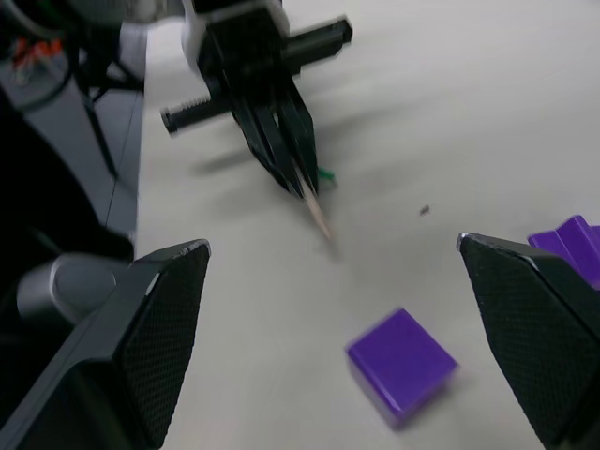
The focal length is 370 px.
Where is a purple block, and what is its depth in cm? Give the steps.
Pixel: (398, 365)
Edge pixels: (369, 331), (427, 398)
Size in pixels = √((427 − 369)² + (398 − 331)²) = 89 px
Real size ≈ 3.1 cm
Distance = focal length × real size ÷ size in pixels = 370 × 3.1 ÷ 89 = 12.9 cm
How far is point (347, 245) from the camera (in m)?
0.197
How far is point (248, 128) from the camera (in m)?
0.203
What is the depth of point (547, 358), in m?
0.068
